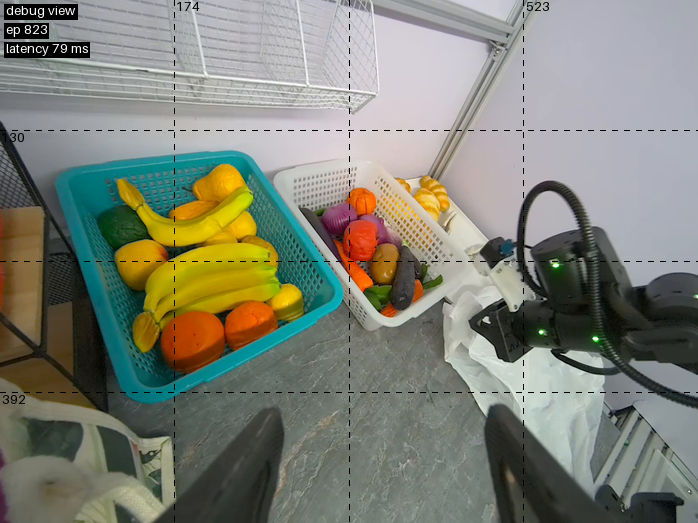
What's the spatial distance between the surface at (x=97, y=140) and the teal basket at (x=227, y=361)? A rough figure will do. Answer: 0.37 meters
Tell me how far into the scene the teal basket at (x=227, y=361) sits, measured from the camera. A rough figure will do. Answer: 0.35 meters
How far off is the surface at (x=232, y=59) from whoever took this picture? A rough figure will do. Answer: 0.45 meters
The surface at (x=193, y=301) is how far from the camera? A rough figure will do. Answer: 0.44 meters
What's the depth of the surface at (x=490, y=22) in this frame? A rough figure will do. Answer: 0.57 meters
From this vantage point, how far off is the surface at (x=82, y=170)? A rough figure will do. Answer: 0.45 meters
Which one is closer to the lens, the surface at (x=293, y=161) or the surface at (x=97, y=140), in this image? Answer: The surface at (x=97, y=140)
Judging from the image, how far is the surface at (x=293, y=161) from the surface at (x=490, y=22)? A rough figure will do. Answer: 0.49 meters
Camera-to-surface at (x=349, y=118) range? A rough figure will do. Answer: 0.63 meters
